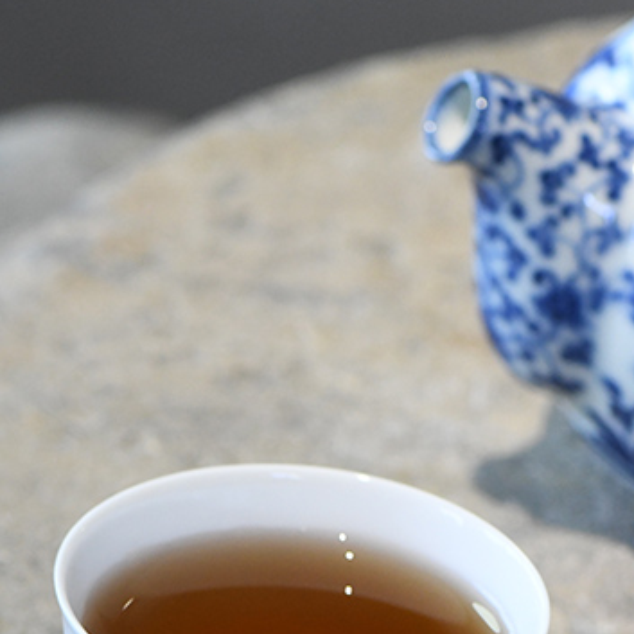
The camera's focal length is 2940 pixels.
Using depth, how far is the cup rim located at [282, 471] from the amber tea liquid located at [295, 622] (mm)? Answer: 25 millimeters
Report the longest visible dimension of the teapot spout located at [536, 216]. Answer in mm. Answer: 52 millimeters
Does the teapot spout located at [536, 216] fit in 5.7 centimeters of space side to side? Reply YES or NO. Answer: YES
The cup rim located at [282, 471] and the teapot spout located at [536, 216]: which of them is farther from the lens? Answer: The teapot spout
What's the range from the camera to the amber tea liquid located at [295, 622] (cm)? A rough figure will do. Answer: 41 centimeters
